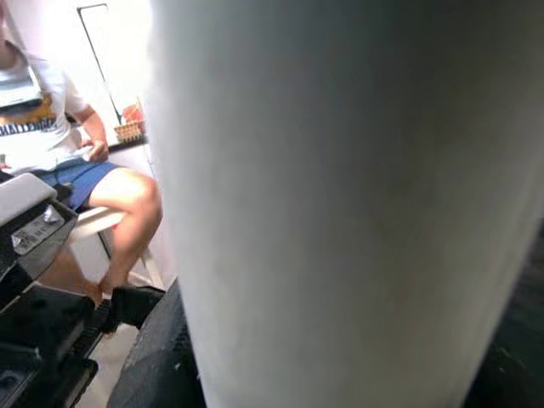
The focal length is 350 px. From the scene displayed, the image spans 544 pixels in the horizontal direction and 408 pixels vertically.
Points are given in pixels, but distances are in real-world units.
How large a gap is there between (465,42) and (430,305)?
4.1cm

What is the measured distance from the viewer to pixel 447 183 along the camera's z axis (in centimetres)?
5.1

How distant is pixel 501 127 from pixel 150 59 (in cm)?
5.4

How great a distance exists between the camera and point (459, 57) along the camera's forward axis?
0.151ft

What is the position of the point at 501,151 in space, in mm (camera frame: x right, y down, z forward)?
(34, -8, 51)

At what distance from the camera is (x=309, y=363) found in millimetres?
63

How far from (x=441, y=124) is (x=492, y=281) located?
32mm

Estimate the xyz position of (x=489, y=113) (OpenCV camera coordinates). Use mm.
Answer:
(31, -13, 49)

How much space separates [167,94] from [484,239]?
0.06 metres

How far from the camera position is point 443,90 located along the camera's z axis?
0.05m

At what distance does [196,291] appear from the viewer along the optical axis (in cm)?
6.5

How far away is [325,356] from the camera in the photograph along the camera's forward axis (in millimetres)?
62

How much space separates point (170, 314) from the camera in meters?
0.07

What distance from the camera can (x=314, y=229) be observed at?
0.173ft

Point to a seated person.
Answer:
(59, 128)
